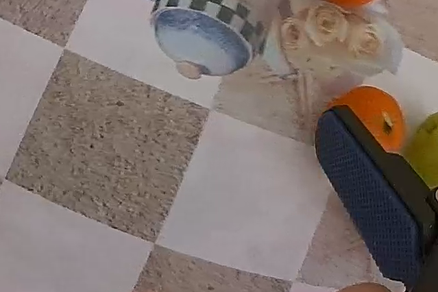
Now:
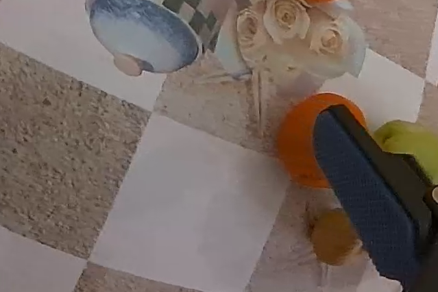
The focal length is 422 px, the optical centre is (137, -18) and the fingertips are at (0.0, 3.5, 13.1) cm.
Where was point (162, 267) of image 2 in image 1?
[220, 251]
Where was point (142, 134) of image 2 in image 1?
[202, 129]
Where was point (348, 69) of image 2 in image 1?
[386, 67]
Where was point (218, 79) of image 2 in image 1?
[267, 79]
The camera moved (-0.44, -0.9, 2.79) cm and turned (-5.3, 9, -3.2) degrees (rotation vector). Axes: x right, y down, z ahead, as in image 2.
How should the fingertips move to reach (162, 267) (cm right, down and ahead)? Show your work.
In image 1: (220, 251)
Lens distortion: significant, but it mostly cancels in the depth
Corrected for the turn = (220, 251) rotated by (5.3, -9, 3.2) degrees = (137, 198)
Shift in y = 198 - 267 = -69 px
Pixels from centre = 198 - (-18) = 216 px
Depth = (focal length * move down - pixels from centre * move ahead) / shift = (422 * (-0.9) - 216 * 2.79) / (-69) = (-379.8 - 602.64) / (-69) = -982.44 / (-69) = 14.2 cm
Right of the camera: about 1.0 cm
Down from the camera: about 11.5 cm
From the fingertips = (right, down, depth) - fingertips = (1.0, 11.5, 14.2) - (0.0, 3.5, 13.1) = (1.0, 8.0, 1.1) cm
Would the fingertips close on that exact spot? no
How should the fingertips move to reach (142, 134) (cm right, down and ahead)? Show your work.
In image 1: (202, 129)
Lens distortion: small
Corrected for the turn = (202, 129) rotated by (5.3, -9, 3.2) degrees = (127, 87)
Shift in y = 87 - 134 = -47 px
Pixels from centre = 87 - (-18) = 105 px
Depth = (focal length * move down - pixels from centre * move ahead) / shift = (422 * (-0.9) - 105 * 2.79) / (-47) = (-379.8 - 292.95) / (-47) = -672.75 / (-47) = 14.3 cm
Right of the camera: about 0.2 cm
Down from the camera: about 5.4 cm
From the fingertips = (right, down, depth) - fingertips = (0.2, 5.4, 14.3) - (0.0, 3.5, 13.1) = (0.2, 1.9, 1.2) cm
Would the fingertips close on that exact spot? no
